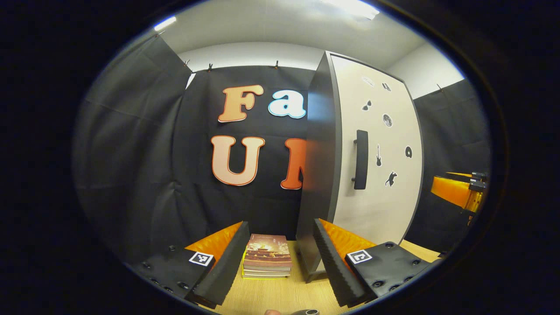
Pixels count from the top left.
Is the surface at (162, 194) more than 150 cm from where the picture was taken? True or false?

false

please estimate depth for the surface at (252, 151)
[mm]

754 mm

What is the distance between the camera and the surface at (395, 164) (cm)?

30.1 cm

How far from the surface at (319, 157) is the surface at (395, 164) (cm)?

24.8 cm

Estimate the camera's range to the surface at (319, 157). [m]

0.439 m

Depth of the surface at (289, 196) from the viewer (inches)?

28.9 in

